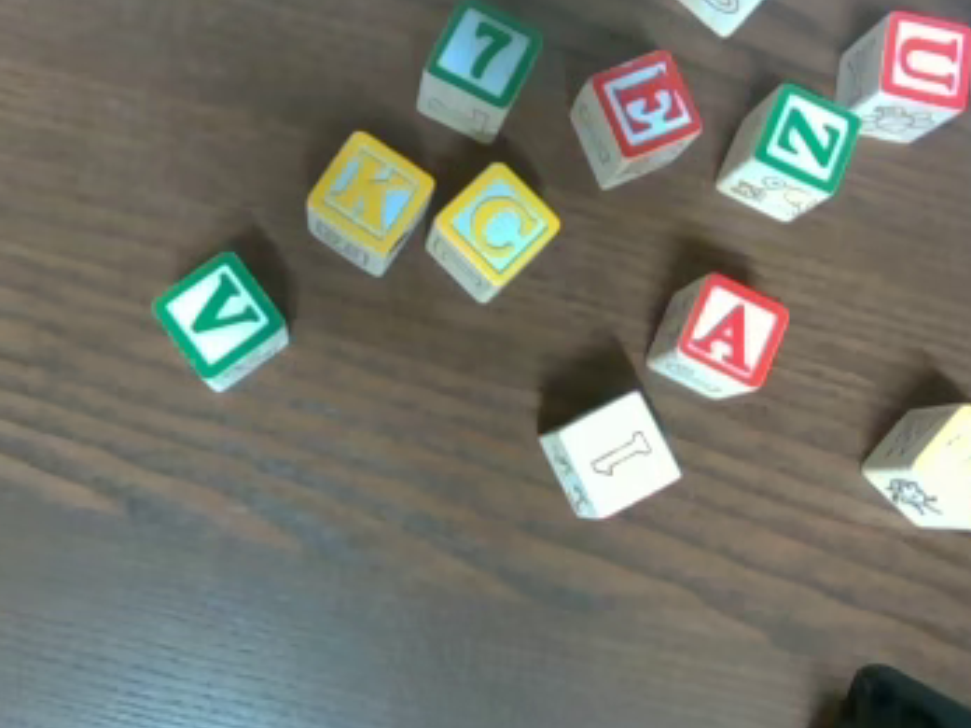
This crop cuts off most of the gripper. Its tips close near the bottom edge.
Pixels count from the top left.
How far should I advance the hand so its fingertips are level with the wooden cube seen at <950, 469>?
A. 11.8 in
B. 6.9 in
B
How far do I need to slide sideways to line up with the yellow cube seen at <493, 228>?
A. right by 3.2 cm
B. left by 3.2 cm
A
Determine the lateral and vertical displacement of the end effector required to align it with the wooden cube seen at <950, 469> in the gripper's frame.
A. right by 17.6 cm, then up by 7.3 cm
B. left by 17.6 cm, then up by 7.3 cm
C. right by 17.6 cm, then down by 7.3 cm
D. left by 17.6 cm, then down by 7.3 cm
C
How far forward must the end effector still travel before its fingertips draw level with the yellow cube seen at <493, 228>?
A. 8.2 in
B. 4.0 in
A
